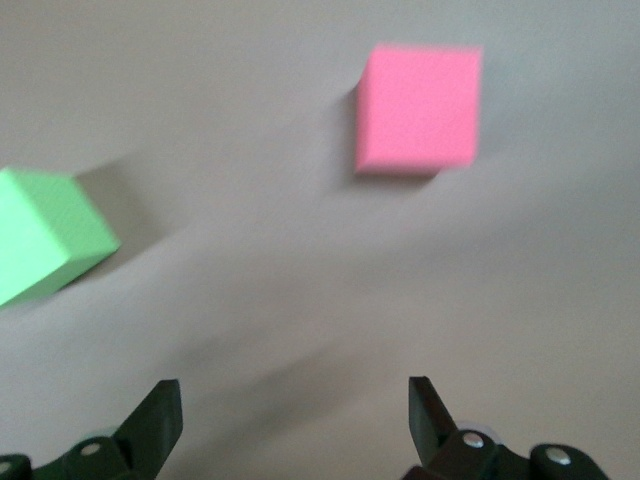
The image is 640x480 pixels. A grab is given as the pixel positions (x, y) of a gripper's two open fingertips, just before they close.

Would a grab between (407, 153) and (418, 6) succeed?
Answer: No

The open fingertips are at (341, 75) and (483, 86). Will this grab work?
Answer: Yes

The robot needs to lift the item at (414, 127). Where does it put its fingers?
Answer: [[406, 190], [410, 46]]

